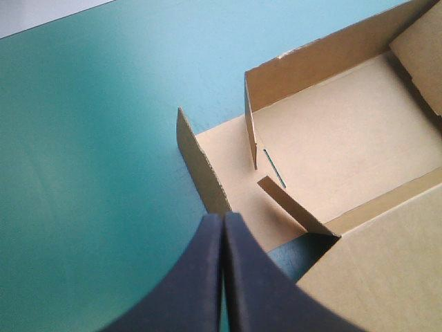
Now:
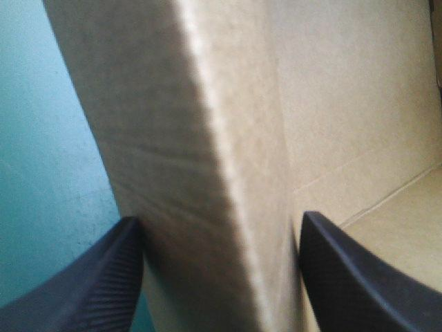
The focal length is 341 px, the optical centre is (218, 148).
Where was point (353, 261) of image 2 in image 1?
on the gripper
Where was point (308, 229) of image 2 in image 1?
on the gripper
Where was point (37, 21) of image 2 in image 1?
[206, 21]
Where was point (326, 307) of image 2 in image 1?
on the gripper
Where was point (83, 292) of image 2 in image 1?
on the gripper
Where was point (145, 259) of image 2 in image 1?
on the gripper
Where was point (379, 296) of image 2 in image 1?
on the gripper
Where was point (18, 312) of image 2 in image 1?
on the gripper
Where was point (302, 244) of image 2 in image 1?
on the gripper
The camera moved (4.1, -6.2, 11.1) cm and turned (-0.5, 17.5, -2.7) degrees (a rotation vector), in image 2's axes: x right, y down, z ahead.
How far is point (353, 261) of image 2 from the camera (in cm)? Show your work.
Same point in image 1: it moves with the camera, so can't triangulate
Estimated depth ≈ 8.4 cm
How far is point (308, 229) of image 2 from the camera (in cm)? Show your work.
Same point in image 1: it moves with the camera, so can't triangulate
Estimated depth ≈ 10.8 cm
